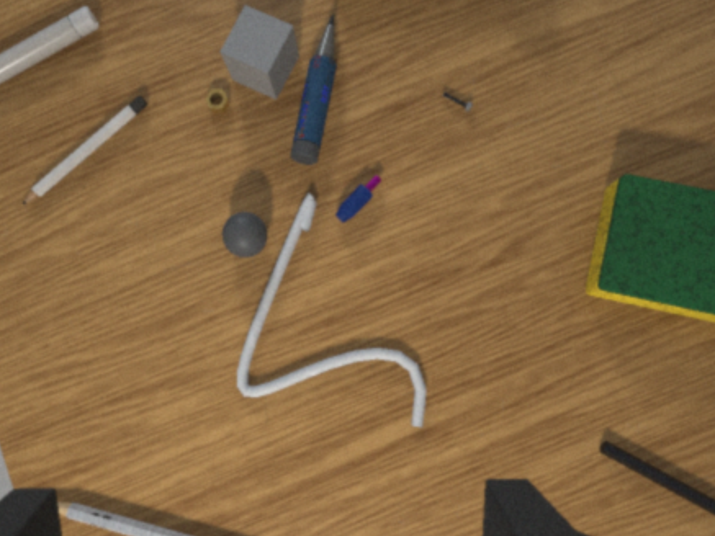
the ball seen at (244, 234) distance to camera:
0.320 m
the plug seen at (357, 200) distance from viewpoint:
0.340 m
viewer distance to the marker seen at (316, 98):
0.345 m
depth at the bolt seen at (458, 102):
0.357 m
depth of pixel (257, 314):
0.332 m
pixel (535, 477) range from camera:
0.319 m
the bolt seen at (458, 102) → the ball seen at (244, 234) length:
0.155 m
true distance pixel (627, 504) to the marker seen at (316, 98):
0.294 m
